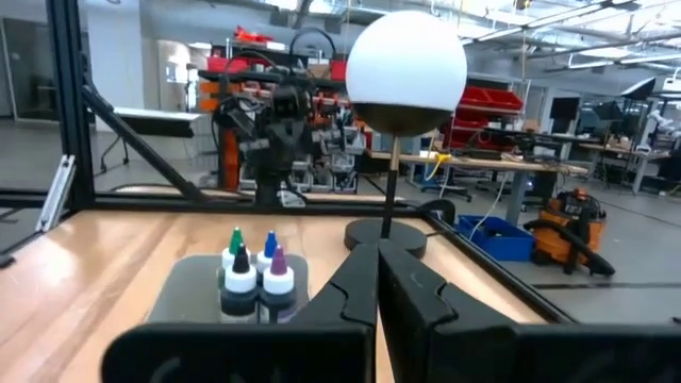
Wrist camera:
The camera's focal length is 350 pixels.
**Between the point at (x=603, y=146) and the point at (x=218, y=176), how far is it, in m? Leave out the unit.**
5.62

**Is it the case that the point at (x=381, y=48) is closer to the camera than the point at (x=549, y=164)? Return a boolean.**
true

**Which is the more faraway one, the point at (x=603, y=146) or the point at (x=131, y=172)?**
point at (x=603, y=146)

